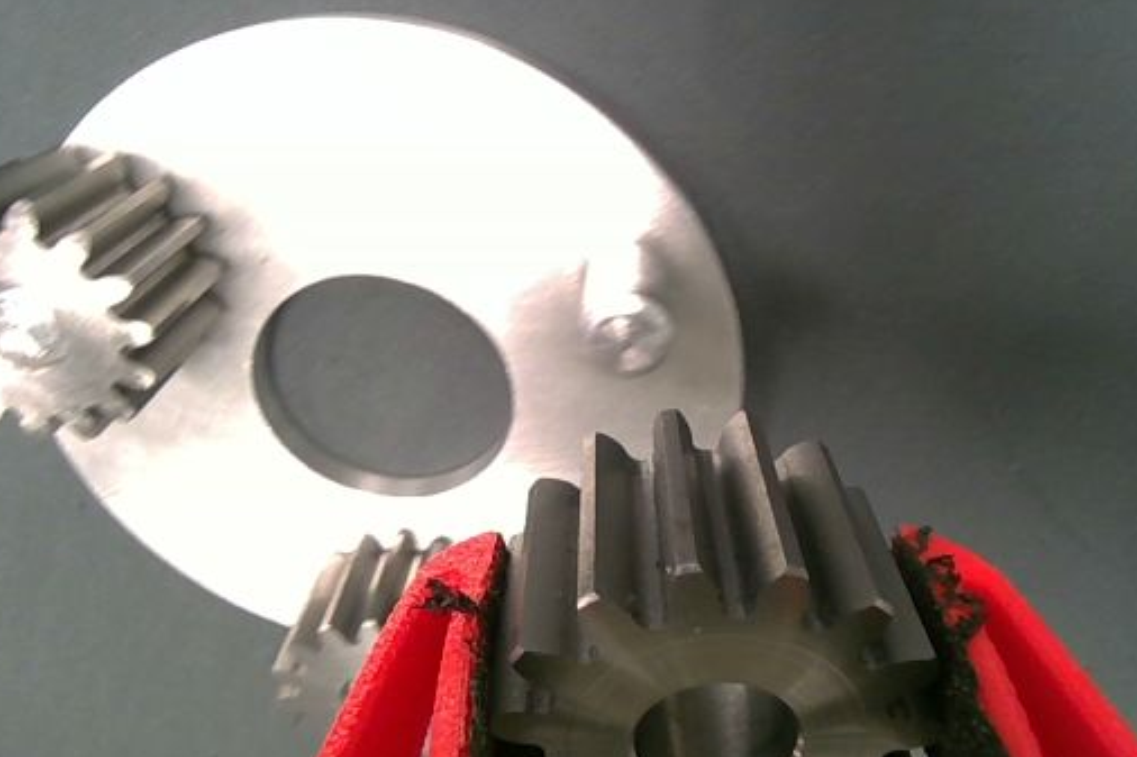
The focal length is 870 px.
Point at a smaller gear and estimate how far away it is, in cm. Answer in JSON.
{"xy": [52, 281], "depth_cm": 12.7}
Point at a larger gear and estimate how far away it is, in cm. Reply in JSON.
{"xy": [720, 663], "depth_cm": 7.6}
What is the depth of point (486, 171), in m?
0.148
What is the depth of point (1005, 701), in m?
0.070
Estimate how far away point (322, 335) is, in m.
0.171
